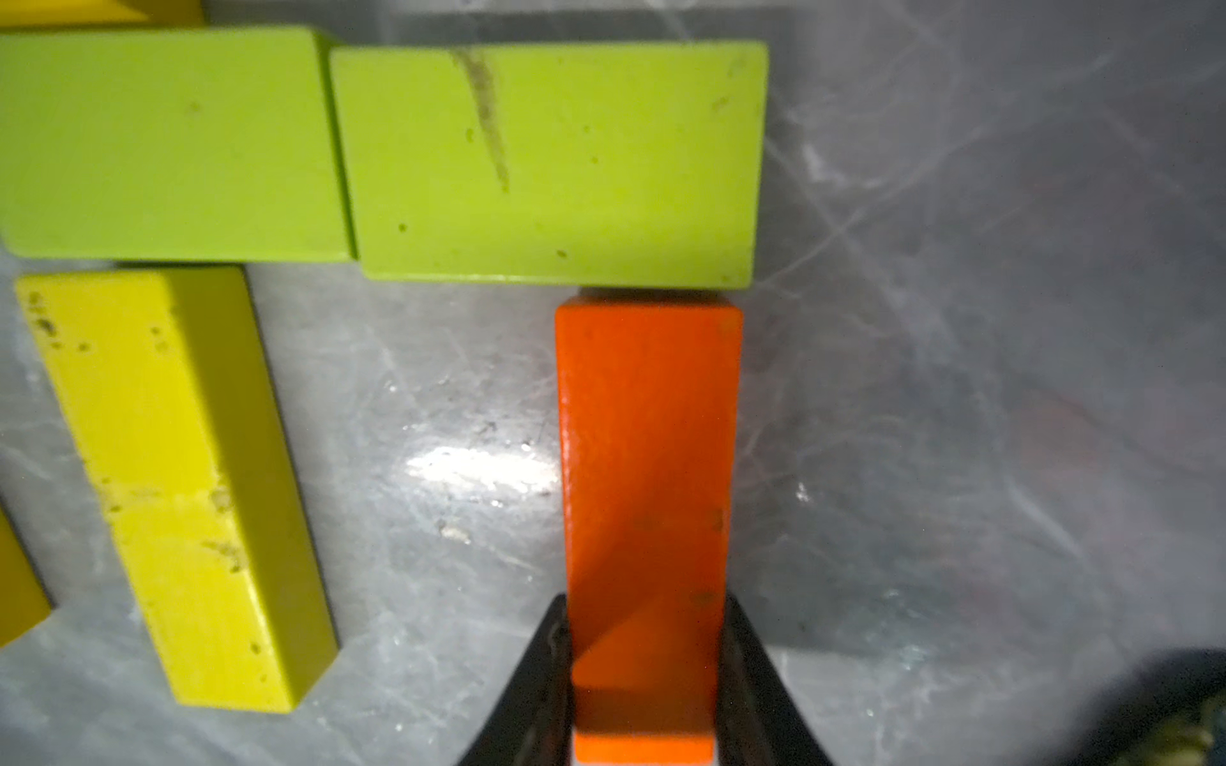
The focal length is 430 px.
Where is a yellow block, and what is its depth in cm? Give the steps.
Location: (186, 484)
Opposite edges: (127, 270), (240, 710)
Size in pixels = sqrt((240 - 127)^2 + (710 - 270)^2) = 454 px
Physical size: about 8.8 cm
Depth = focal length * physical size / size in pixels = 430 * 8.8 / 454 = 8.3 cm
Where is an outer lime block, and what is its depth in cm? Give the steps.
Location: (550, 163)
Opposite edges: (344, 165), (761, 165)
Size in pixels = 761 - 344 = 417 px
Physical size: about 6.0 cm
Depth = focal length * physical size / size in pixels = 430 * 6.0 / 417 = 6.2 cm
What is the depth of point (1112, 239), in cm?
7.1
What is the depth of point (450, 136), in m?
0.061
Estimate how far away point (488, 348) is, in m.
0.084
